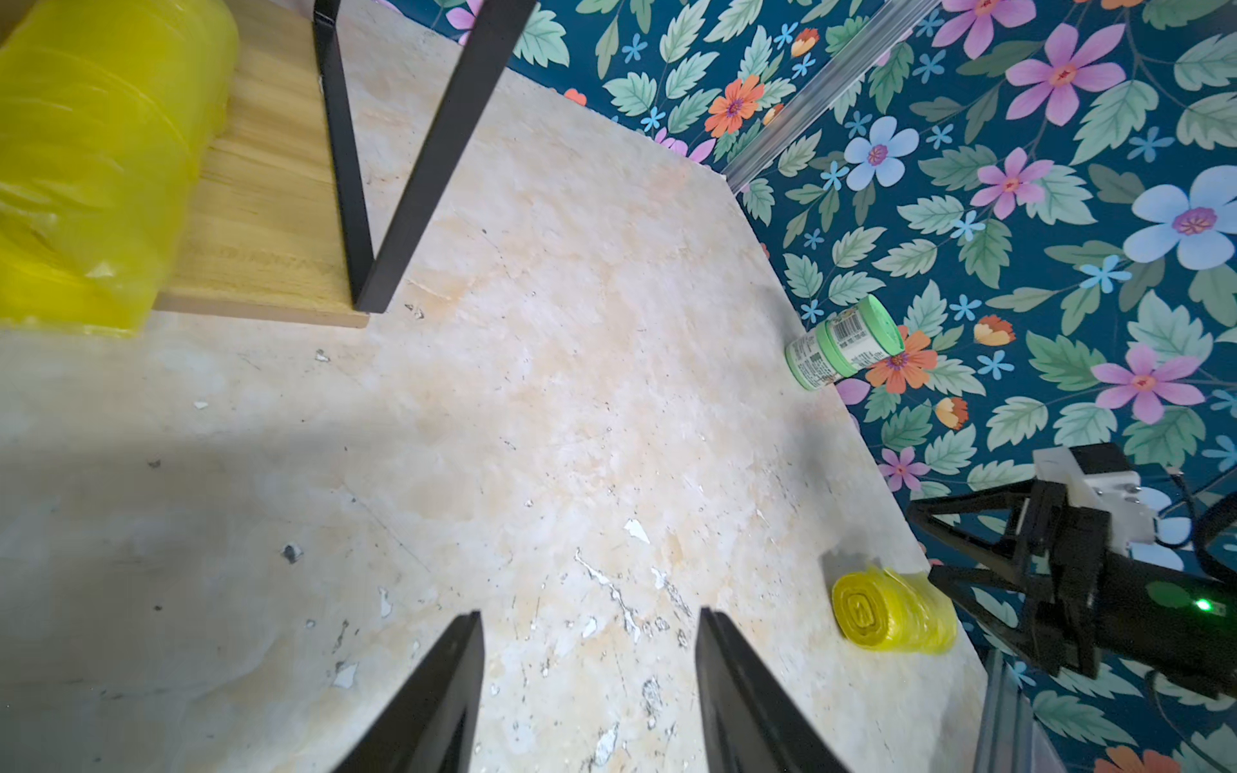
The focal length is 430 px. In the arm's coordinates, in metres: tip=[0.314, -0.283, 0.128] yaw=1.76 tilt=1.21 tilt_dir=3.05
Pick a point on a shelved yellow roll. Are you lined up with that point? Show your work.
Shelved yellow roll: pixel (113, 71)
Where the gripper would land if lowered vertically: (423, 678)
Gap right in the image ≈ -0.159 m
Gap up in the image ≈ 0.147 m
Image right, in the arm's axes = (cos(yaw), sin(yaw)) = (cos(1.76), sin(1.76)) = (-0.188, 0.982)
Image up, in the arm's axes = (-sin(yaw), cos(yaw)) = (-0.982, -0.188)
Move = gap right * image right + gap up * image up = -0.159 * (-0.188, 0.982) + 0.147 * (-0.982, -0.188) = (-0.114, -0.184) m
Goal = tip + move = (0.314, -0.283) + (-0.114, -0.184) = (0.200, -0.467) m
Length of the move = sqrt((-0.114)^2 + (-0.184)^2) = 0.216 m
Lined up (within 0.02 m)? 0.216 >= 0.02, so no
